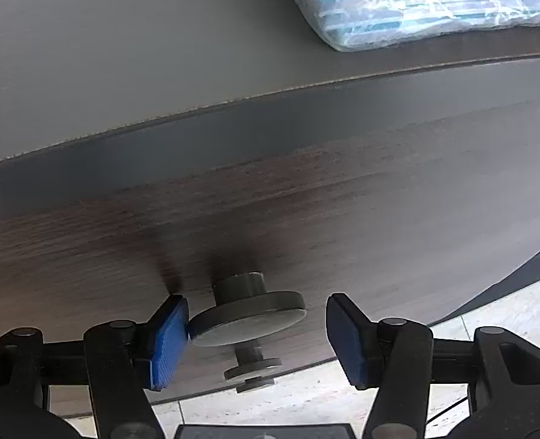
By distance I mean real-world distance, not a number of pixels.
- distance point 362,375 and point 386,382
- The distance is about 24 mm.
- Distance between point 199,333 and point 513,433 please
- Straight line: 97 mm.
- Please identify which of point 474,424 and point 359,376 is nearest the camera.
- Going with point 474,424.
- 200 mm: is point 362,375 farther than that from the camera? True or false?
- False
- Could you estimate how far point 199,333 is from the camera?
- About 133 mm from the camera.
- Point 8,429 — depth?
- Roughly 56 mm.
